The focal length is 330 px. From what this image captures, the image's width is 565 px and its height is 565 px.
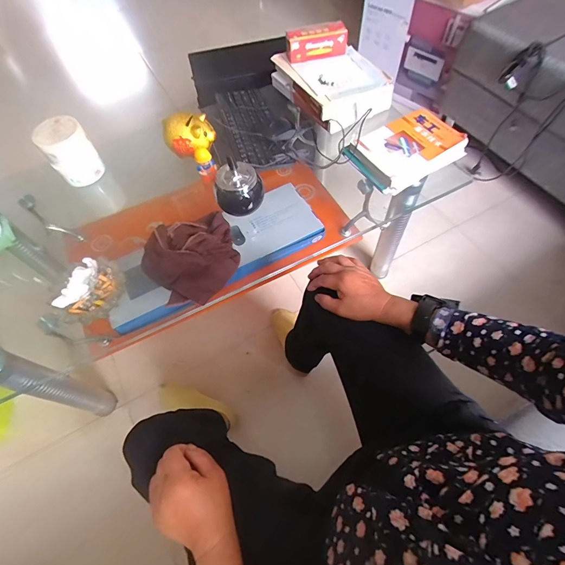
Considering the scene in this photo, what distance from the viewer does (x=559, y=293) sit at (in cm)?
115.6

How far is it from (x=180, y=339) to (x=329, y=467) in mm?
593

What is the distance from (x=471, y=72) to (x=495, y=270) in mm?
873

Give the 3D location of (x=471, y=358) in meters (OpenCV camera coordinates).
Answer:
(0.248, 0.100, 0.434)

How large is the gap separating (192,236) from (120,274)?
0.488 ft

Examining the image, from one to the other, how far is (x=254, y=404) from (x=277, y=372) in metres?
0.127

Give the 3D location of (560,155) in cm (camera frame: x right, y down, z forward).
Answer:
(94.6, -43.0, 112.6)

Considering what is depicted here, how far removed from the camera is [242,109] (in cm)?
91.4

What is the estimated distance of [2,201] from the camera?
125.1 centimetres

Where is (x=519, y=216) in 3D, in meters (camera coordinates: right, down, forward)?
(0.907, -0.255, 1.270)

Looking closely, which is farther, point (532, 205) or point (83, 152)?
point (532, 205)

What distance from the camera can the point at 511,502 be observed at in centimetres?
23.9

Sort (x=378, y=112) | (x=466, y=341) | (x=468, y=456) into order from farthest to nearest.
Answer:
(x=378, y=112), (x=466, y=341), (x=468, y=456)

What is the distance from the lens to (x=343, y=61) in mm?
926

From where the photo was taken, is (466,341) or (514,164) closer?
(466,341)

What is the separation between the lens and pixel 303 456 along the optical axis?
1.010m

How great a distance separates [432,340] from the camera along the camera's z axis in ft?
1.525

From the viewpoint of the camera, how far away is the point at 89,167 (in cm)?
78.7

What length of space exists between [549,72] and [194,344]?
1502mm

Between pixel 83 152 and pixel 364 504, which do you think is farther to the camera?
pixel 83 152

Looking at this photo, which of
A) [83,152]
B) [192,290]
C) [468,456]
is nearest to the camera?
[468,456]

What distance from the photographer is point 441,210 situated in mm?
1299

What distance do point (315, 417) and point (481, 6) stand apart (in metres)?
1.701
